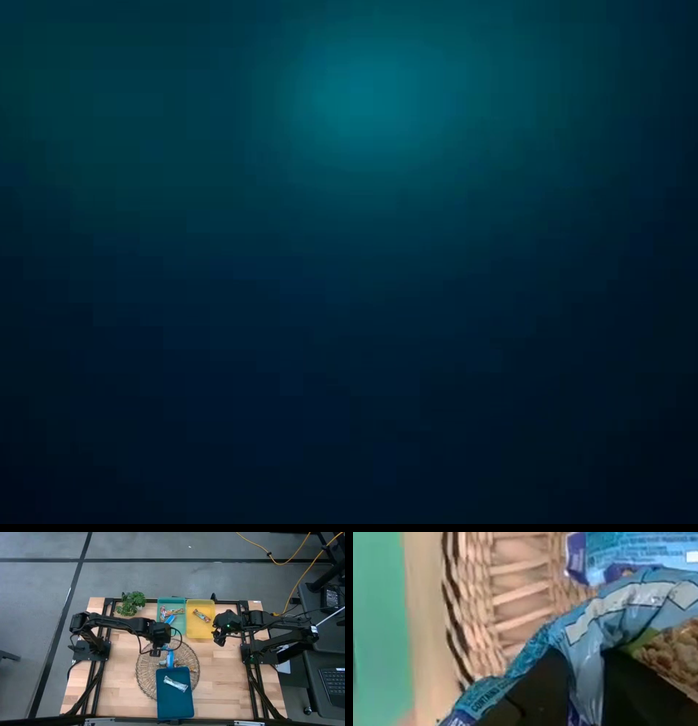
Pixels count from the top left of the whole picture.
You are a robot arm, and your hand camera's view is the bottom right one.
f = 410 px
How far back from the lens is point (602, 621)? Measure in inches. 3.6 inches
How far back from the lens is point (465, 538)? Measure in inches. 8.8 inches
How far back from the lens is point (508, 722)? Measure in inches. 2.6 inches
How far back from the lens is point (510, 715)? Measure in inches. 2.7 inches
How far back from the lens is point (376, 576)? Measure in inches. 8.0 inches
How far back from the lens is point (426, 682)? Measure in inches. 9.1 inches
